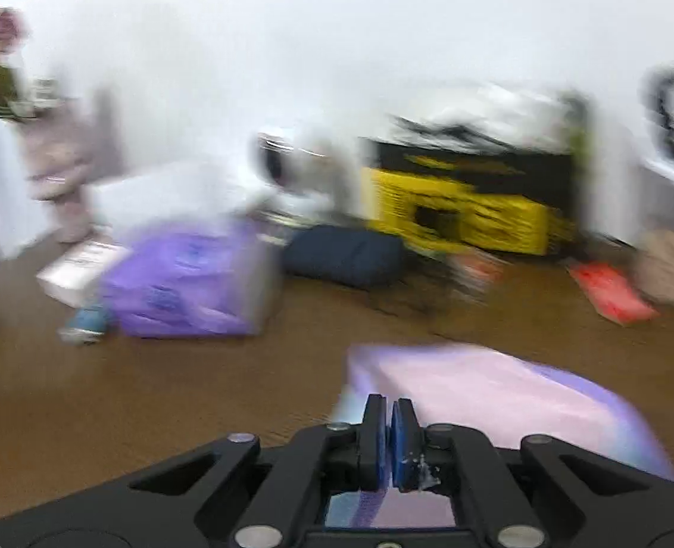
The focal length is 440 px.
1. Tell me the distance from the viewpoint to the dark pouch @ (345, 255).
0.400 m
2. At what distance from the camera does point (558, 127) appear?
0.313 m
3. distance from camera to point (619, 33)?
0.286 m
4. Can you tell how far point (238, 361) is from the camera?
0.338 m
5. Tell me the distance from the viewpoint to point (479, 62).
0.374 m
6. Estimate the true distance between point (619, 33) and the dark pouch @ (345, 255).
0.324 m
